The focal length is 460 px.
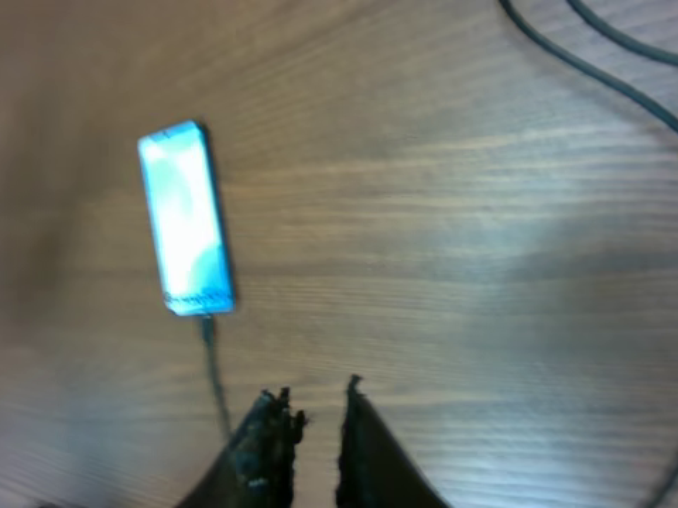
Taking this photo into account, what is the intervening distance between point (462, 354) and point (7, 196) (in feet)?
1.742

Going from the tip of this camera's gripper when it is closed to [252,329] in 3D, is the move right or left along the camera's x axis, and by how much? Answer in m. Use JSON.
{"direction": "left", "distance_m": 0.069}

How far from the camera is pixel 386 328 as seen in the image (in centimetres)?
33.0

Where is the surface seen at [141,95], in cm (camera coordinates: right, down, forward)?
(-17.9, -14.5, 40.8)

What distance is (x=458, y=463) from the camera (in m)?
0.317

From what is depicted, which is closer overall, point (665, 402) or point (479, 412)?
point (665, 402)

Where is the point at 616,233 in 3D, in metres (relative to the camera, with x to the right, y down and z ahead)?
(0.157, -0.012, 0.263)

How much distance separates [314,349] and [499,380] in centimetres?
13.6

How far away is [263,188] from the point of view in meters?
0.361

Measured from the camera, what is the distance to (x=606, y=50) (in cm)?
25.5

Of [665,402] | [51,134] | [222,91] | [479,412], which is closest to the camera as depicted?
[665,402]

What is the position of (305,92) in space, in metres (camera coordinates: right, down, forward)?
(-0.025, -0.119, 0.337)

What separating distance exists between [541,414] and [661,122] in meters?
0.181

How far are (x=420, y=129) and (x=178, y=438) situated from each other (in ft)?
1.166

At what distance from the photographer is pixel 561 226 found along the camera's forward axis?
27.4 cm

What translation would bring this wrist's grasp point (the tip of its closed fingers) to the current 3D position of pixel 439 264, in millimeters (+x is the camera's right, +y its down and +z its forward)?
(71, -27, 213)

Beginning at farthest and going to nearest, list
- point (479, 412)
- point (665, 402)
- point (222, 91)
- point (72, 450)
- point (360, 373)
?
point (72, 450)
point (222, 91)
point (360, 373)
point (479, 412)
point (665, 402)

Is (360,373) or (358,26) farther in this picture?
(360,373)

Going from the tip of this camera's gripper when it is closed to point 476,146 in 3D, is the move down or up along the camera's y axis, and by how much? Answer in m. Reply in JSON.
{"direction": "up", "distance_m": 0.102}

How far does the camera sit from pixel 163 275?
1.378 ft

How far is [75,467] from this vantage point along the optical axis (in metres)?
0.512

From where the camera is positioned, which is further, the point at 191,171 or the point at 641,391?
the point at 191,171

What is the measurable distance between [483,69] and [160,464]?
17.73 inches

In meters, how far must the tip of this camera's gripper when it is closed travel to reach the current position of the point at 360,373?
0.254

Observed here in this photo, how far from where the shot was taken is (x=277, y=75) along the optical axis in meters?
0.345

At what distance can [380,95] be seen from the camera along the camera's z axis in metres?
0.312

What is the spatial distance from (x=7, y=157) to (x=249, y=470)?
59.6 centimetres
